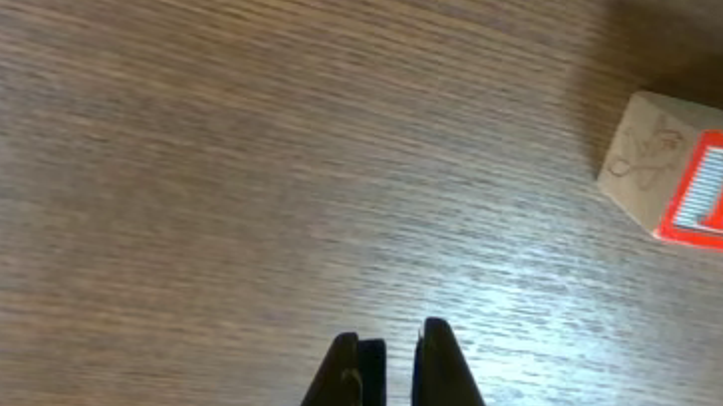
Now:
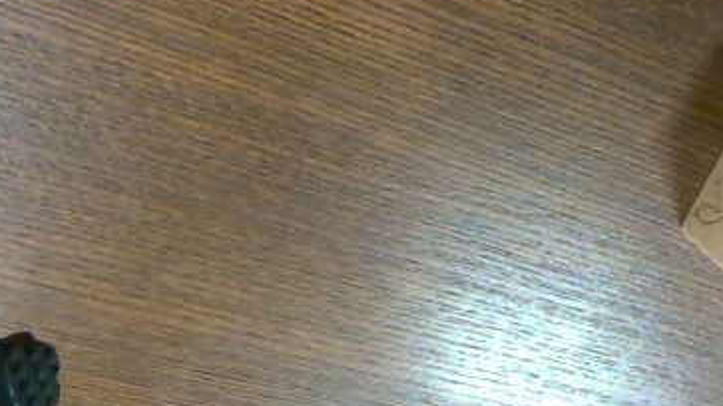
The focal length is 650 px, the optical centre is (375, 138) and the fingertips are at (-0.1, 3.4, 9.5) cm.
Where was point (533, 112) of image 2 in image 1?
[434, 79]
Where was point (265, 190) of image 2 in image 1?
[171, 182]
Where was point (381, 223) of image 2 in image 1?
[294, 206]
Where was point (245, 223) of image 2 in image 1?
[155, 219]
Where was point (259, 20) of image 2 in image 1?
[141, 9]
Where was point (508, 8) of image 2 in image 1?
out of view
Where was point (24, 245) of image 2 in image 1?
out of view
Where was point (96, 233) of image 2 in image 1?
out of view
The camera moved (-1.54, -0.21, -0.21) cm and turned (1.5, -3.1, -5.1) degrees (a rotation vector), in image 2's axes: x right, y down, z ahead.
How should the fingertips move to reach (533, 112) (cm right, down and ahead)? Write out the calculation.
Match in image 1: (434, 79)
Lens distortion: small
Without the rotation = (434, 79) rotated by (-1.5, 3.1, 5.1) degrees = (474, 103)
Parallax in x = 474 - 533 = -59 px
Pixels from centre = 474 - 375 = 99 px
Depth = (focal length × move right - pixels from centre × move ahead) / parallax = (650 × (-1.54) - 99 × (-0.21)) / (-59) = (-1001 - (-20.79)) / (-59) = -980.21 / (-59) = 16.6 cm
Right of the camera = (x - centre x) × depth / focal length = (533 - 375) × 16.6 / 650 = 4.0 cm
Down from the camera = (y - centre y) × depth / focal length = (112 - 138) × 16.6 / 650 = -0.7 cm
Offset = (right, down, depth) - fingertips = (4.0, -0.7, 16.6) - (-0.1, 3.4, 9.5) = (4.1, -4.1, 7.1) cm
Between the fingers? no
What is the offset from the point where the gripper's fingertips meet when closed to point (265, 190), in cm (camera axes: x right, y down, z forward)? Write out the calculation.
Match in image 1: (171, 182)
Lens distortion: small
Without the rotation = (171, 182) rotated by (-1.5, 3.1, 5.1) degrees = (205, 182)
Parallax in x = 205 - 265 = -60 px
Pixels from centre = 205 - 375 = -170 px
Depth = (focal length × move right - pixels from centre × move ahead) / parallax = (650 × (-1.54) - (-170) × (-0.21)) / (-60) = (-1001 - 35.7) / (-60) = -1036.7 / (-60) = 17.3 cm
Right of the camera = (x - centre x) × depth / focal length = (265 - 375) × 17.3 / 650 = -2.9 cm
Down from the camera = (y - centre y) × depth / focal length = (190 - 138) × 17.3 / 650 = 1.4 cm
Offset = (right, down, depth) - fingertips = (-2.9, 1.4, 17.3) - (-0.1, 3.4, 9.5) = (-2.8, -2.0, 7.8) cm
Between the fingers? no
